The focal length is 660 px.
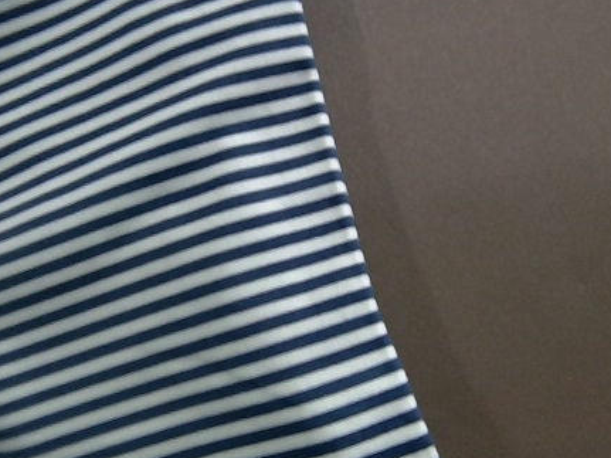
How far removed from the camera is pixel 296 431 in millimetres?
169

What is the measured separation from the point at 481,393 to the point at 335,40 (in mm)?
104

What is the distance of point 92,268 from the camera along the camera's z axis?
18.0 centimetres

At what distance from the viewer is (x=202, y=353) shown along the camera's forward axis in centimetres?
17.4

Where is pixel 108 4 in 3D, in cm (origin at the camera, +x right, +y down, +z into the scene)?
(-5.6, -6.4, 18.5)

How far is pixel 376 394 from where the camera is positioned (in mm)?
171

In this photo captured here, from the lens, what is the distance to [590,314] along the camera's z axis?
0.173 metres

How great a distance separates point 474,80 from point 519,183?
0.031 m

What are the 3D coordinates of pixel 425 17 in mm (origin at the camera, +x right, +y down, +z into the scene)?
(33, -59, 181)

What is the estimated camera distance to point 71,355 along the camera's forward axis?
0.590ft

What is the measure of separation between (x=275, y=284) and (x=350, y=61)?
65mm

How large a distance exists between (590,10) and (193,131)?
0.112 meters

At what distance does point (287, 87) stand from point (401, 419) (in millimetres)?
92

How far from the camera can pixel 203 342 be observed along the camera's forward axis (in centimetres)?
17.4

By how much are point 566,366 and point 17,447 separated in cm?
14.8

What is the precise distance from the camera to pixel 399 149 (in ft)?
0.590

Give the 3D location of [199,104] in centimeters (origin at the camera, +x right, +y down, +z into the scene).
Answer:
(-2.9, -3.4, 17.5)

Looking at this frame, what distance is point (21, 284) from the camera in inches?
7.16
